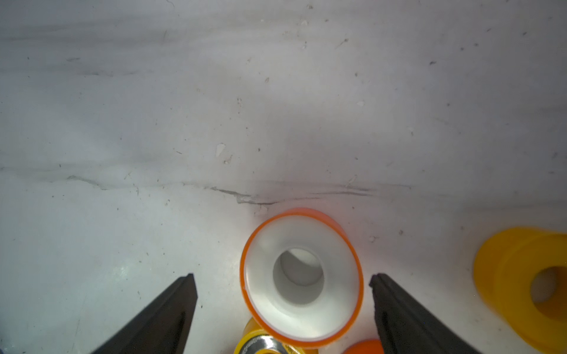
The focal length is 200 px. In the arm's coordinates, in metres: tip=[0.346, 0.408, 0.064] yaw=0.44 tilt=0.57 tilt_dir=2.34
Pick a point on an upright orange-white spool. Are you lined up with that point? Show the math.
Upright orange-white spool: pixel (337, 276)
Going straight down, the gripper lands at: (294, 254)
Error right in the picture ~ 0.028 m
Error up in the picture ~ -0.003 m
Picture right, in the arm's axes = (cos(yaw), sin(yaw)) = (cos(0.44), sin(0.44)) = (0.905, 0.426)
Picture up, in the arm's axes = (-sin(yaw), cos(yaw)) = (-0.426, 0.905)
Move = error right * picture right + error up * picture up = 0.028 * (0.905, 0.426) + (-0.003) * (-0.426, 0.905) = (0.027, 0.009) m
Target = tip + move = (0.346, 0.408) + (0.027, 0.009) = (0.373, 0.417) m
Length of the move = sqrt(0.027**2 + 0.009**2) = 0.028 m
Lined up (within 0.02 m)? 0.028 >= 0.02, so no
